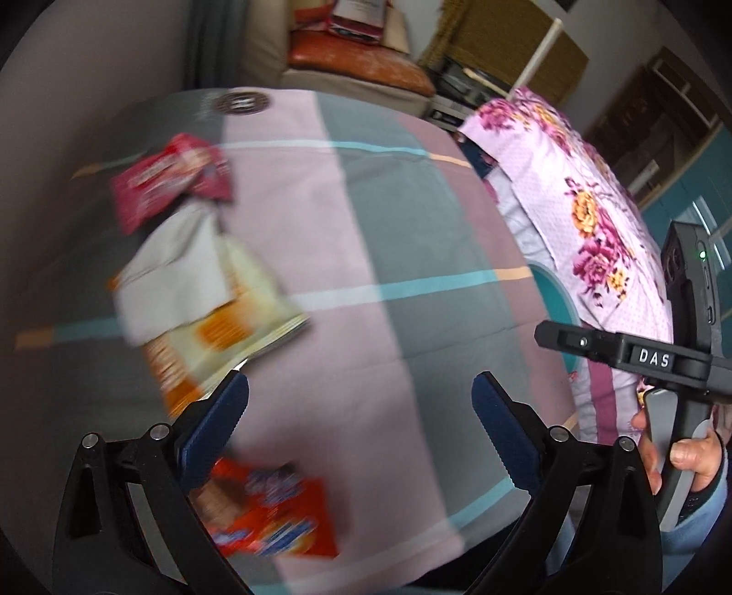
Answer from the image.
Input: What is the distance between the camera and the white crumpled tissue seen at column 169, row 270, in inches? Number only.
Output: 6.4
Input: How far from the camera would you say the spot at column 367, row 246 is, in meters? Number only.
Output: 0.257
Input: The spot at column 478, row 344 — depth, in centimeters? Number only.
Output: 25.0
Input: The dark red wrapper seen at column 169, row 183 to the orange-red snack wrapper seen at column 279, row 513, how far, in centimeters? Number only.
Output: 24.1
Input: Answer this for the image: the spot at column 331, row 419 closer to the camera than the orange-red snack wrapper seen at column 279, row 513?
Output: No.
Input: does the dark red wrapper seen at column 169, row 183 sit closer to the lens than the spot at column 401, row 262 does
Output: Yes.
